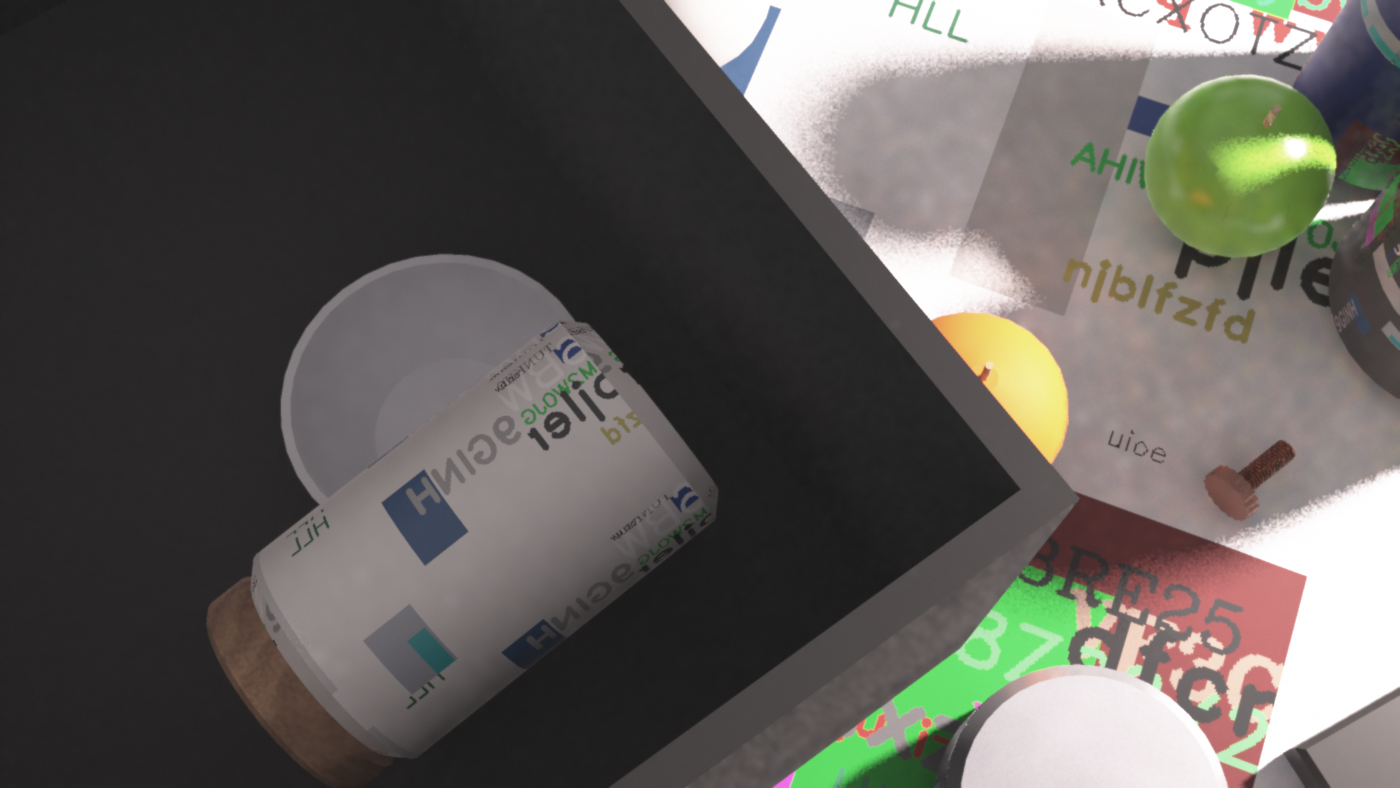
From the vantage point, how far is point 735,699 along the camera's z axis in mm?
338

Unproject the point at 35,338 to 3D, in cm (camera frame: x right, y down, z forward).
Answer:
(-23.2, -1.9, 54.7)

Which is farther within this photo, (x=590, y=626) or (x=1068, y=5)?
(x=1068, y=5)

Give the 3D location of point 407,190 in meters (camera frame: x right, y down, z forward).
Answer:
(-0.106, -0.074, 0.568)

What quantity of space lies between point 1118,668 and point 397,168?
0.306 metres

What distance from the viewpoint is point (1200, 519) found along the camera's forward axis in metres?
0.529

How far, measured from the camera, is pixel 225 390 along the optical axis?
0.541 metres

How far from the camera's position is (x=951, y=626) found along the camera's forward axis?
0.420 meters

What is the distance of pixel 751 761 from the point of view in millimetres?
377

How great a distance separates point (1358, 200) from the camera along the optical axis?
57.1 centimetres

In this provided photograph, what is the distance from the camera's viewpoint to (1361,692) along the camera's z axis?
20.01 inches

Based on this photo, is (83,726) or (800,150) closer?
(83,726)

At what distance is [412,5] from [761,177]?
0.862ft

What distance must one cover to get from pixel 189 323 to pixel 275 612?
174mm

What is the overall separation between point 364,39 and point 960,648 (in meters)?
0.312

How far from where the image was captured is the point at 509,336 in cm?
53.4

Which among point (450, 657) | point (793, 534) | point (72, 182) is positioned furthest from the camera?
point (72, 182)
